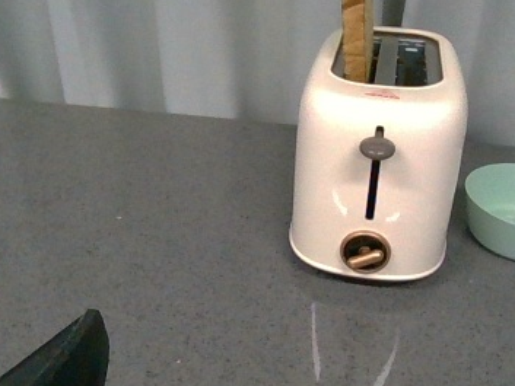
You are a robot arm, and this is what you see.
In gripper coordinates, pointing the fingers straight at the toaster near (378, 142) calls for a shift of 6 centimetres to the right and 8 centimetres down.
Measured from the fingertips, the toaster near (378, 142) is 30 centimetres away.
